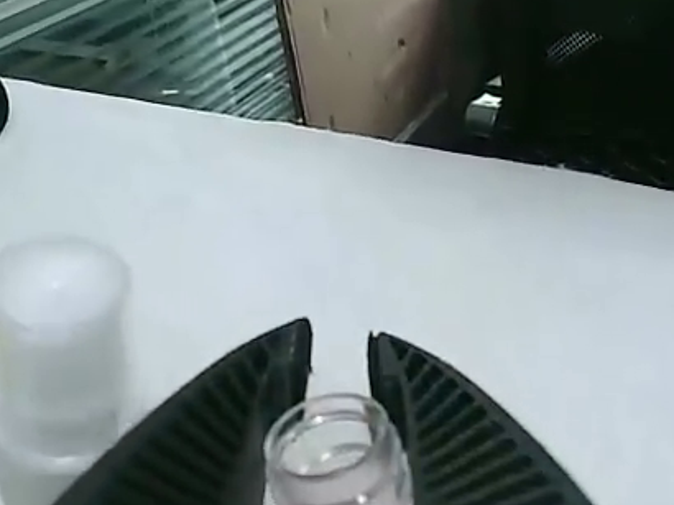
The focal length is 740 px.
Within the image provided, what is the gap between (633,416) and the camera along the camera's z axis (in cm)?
26.4

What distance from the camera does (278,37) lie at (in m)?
1.02

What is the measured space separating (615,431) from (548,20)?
30.3cm

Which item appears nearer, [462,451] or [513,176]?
[462,451]

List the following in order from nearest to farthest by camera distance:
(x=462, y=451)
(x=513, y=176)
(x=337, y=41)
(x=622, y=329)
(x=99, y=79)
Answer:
(x=462, y=451) < (x=622, y=329) < (x=513, y=176) < (x=99, y=79) < (x=337, y=41)

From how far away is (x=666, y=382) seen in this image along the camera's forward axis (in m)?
0.28

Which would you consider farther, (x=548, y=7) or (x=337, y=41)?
(x=337, y=41)

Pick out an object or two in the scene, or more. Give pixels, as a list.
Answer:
- uncapped clear bottle (336, 471)

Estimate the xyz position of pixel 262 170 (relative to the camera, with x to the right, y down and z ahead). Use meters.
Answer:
(-0.047, -0.051, 0.467)

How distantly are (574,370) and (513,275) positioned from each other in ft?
0.22

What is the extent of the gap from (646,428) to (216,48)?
2.631ft

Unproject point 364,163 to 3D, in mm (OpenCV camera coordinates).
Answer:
(17, -55, 457)

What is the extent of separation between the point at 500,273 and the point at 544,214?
0.194 feet

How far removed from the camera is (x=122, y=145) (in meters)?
0.52

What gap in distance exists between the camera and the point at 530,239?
368 millimetres

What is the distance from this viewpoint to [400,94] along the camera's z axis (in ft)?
4.29

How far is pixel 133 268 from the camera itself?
0.39m

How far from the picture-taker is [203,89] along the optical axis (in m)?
0.95
